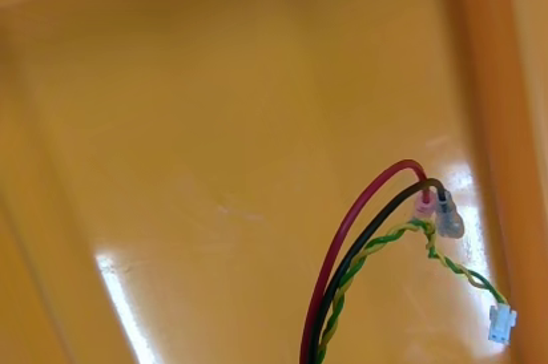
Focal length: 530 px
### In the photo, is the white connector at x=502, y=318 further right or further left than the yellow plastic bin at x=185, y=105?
right

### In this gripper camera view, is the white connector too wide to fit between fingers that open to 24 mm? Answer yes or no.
no

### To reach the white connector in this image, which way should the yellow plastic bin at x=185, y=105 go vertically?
down

